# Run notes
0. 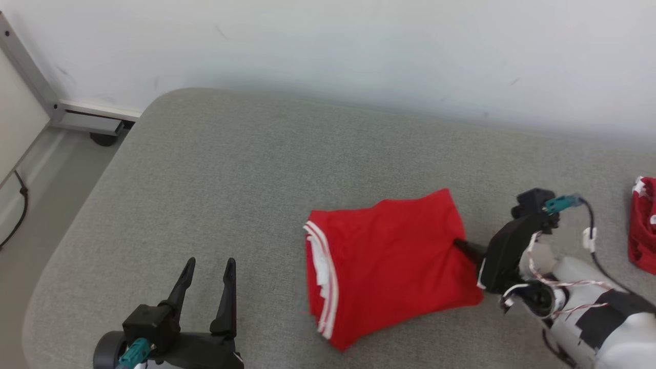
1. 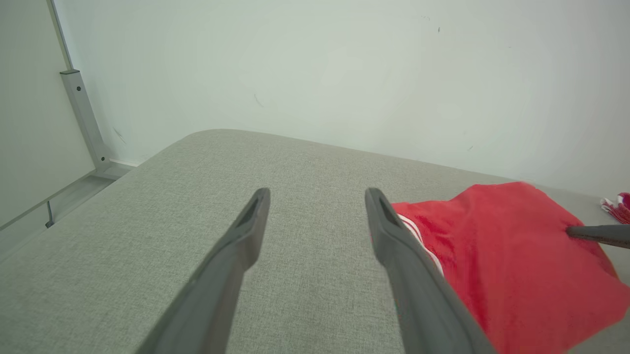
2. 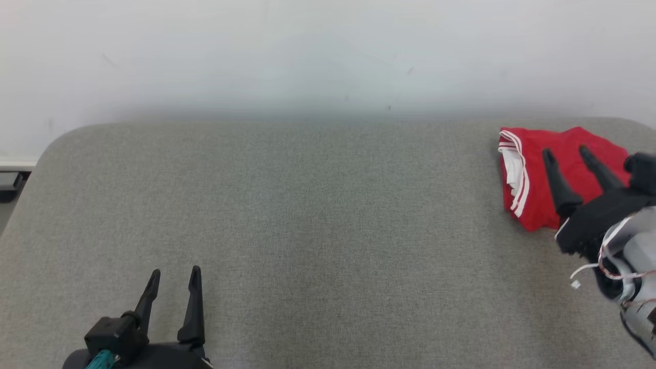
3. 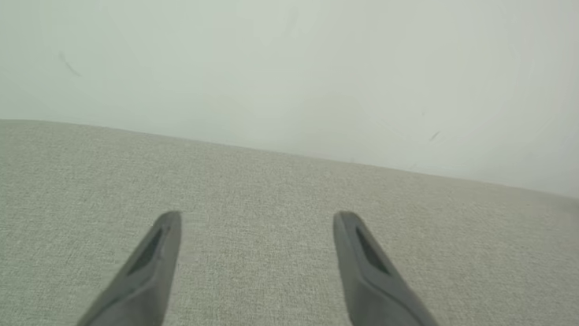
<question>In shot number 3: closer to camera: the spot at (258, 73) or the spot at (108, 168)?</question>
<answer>the spot at (108, 168)</answer>
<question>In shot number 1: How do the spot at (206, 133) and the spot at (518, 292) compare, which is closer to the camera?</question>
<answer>the spot at (518, 292)</answer>
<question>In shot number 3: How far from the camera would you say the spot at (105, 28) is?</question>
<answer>approximately 50.7 cm</answer>
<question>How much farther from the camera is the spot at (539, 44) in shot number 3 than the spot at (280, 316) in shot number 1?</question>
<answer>40.4 cm</answer>
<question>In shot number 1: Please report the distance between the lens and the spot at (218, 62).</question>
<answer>approximately 58.0 cm</answer>
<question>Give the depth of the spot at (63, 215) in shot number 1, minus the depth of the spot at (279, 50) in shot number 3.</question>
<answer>11.4 cm</answer>
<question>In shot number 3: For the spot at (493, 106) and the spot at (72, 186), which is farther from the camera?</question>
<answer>the spot at (493, 106)</answer>
